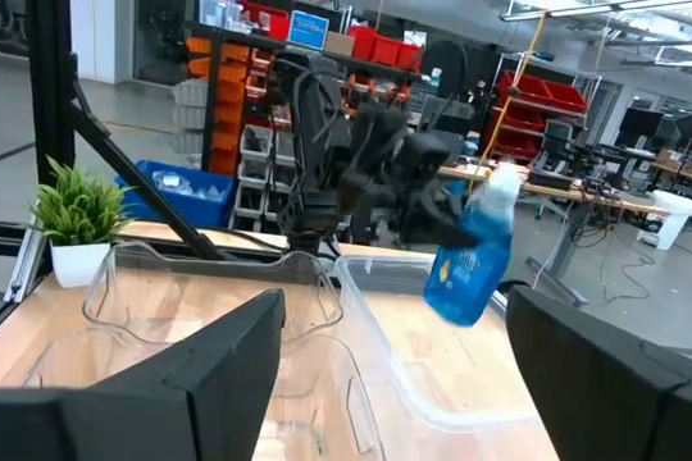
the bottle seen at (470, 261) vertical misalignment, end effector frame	12.0 cm down
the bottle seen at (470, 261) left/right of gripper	right
